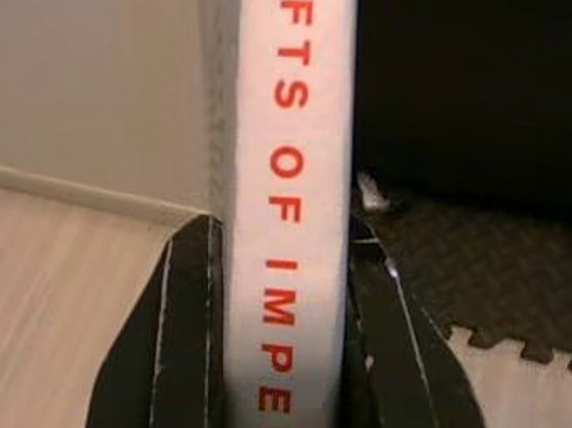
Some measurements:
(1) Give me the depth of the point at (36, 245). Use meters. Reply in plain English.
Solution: Along the camera's viewing axis, the point at (36, 245) is 0.945 meters out.
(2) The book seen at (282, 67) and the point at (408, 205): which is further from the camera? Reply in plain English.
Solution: Between the point at (408, 205) and the book seen at (282, 67), the one that lies farther from the camera is the point at (408, 205).
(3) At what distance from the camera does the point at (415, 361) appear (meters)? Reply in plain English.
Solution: In this image, the depth of the point at (415, 361) is roughly 0.069 meters.
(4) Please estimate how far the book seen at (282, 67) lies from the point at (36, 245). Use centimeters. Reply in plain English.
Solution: The actual distance between the book seen at (282, 67) and the point at (36, 245) is close to 94.8 centimeters.
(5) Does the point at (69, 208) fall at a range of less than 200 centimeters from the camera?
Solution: Yes
